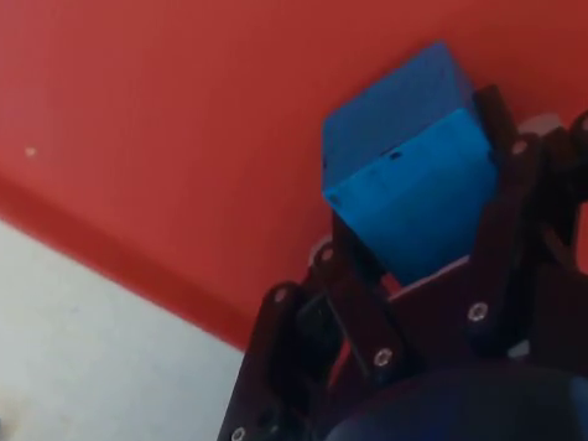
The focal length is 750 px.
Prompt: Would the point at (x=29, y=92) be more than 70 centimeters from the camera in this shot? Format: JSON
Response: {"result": false}

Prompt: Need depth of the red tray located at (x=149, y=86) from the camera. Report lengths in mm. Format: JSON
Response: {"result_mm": 274}

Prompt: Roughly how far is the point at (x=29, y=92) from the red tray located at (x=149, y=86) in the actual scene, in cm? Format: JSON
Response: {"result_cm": 4.3}

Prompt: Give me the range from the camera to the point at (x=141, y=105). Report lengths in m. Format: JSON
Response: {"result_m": 0.278}

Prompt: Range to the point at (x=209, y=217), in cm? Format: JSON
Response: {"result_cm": 30.5}

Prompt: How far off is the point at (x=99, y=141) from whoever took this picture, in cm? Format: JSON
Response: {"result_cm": 28.7}

